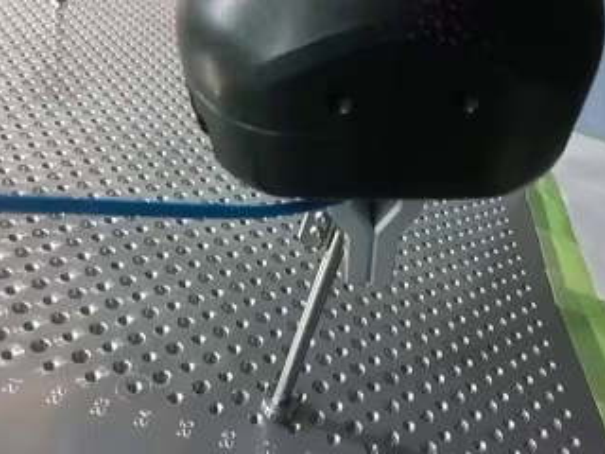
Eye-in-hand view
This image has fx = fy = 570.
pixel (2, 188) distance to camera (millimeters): 377
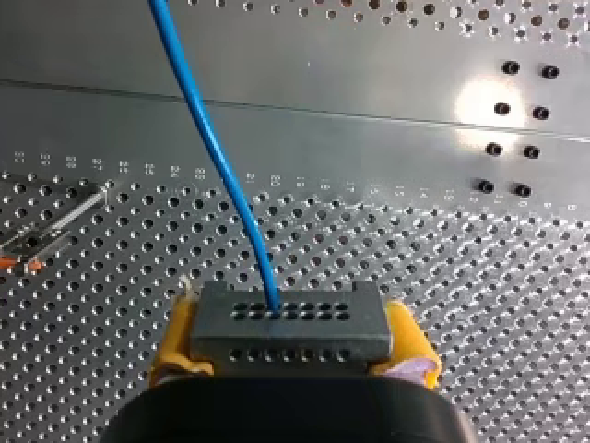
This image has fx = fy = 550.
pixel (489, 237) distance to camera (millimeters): 460
